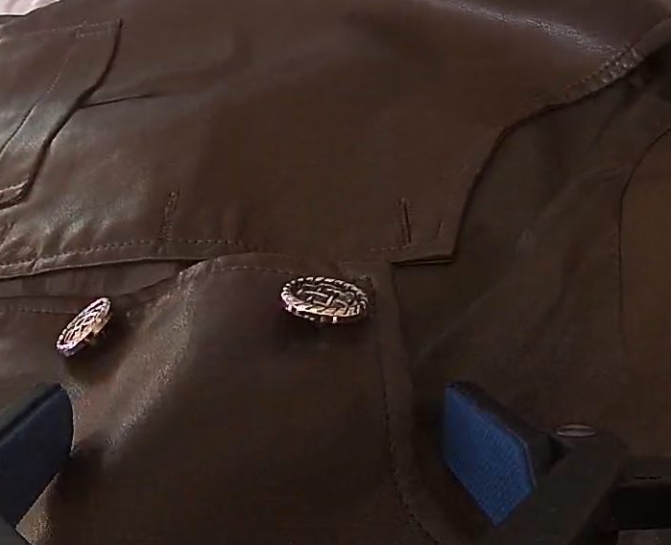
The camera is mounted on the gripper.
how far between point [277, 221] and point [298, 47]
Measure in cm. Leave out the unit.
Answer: 9.3
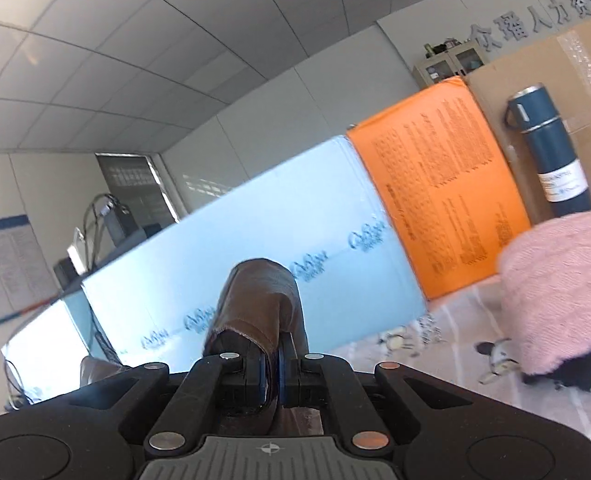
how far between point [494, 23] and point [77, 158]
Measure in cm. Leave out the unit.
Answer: 517.6
